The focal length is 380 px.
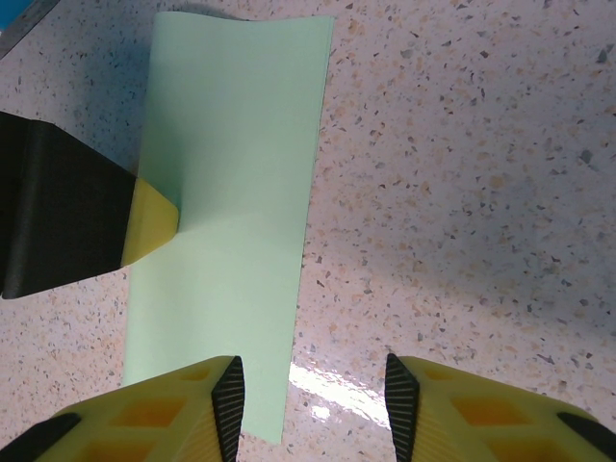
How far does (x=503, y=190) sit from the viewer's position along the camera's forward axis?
0.131m

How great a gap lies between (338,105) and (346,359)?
4.16 inches

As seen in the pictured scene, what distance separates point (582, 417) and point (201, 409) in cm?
6.3

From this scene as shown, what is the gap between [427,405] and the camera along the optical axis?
64mm

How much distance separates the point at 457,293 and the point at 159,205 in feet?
0.414

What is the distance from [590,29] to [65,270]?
0.192 m

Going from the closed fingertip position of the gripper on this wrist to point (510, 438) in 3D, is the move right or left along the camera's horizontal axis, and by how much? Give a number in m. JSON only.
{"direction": "right", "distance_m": 0.029}

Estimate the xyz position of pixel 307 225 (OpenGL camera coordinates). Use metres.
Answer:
(-0.001, 0.004, -0.163)

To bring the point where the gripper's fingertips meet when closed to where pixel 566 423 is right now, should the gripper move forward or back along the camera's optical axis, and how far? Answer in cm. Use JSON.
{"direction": "back", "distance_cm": 3.5}

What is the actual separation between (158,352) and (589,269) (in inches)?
7.78

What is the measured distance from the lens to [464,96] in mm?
135

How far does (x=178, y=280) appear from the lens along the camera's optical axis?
19.4 cm

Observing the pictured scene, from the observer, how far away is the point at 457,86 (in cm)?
13.6

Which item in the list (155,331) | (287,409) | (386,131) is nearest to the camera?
(386,131)

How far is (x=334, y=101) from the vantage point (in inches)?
6.13

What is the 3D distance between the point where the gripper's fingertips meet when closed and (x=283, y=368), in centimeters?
8.2

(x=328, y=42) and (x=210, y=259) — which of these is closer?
(x=328, y=42)

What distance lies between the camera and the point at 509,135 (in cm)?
13.0

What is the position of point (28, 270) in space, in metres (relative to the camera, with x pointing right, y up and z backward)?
(-0.093, -0.012, -0.123)

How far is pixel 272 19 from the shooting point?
0.546 ft

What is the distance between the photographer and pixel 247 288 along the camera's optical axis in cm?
17.7

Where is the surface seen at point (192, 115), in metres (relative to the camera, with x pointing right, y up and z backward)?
(-0.058, 0.060, -0.187)

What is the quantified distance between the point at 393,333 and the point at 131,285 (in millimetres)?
146

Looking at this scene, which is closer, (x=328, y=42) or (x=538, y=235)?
(x=538, y=235)

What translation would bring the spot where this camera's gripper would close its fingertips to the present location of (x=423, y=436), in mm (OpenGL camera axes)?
(19, 0, 28)

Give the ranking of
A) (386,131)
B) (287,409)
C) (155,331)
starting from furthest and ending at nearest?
1. (155,331)
2. (287,409)
3. (386,131)

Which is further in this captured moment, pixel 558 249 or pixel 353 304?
pixel 353 304
